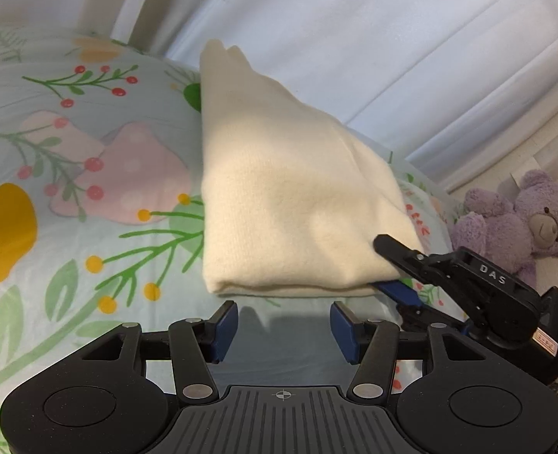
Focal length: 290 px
Query: For the log: distance between pixel (x=407, y=131) and the cream garment at (x=281, y=198) in cm?
Result: 46.2 centimetres
Query: For the log: distance between pixel (x=414, y=94) and pixel (x=494, y=362) in cm?
Result: 51.8 centimetres
Query: For the log: distance between pixel (x=147, y=182) and pixel (x=98, y=122) in cm?
Result: 7.1 centimetres
Query: For the log: distance between pixel (x=172, y=30) and pixel (x=48, y=275) in cm?
Result: 33.0 centimetres
Query: Given pixel (x=48, y=275) and the cream garment at (x=281, y=198), return the one farther from the camera.
Result: The cream garment at (x=281, y=198)
Query: What's the depth to pixel (x=494, y=362) in cm?
Result: 5.9 centimetres
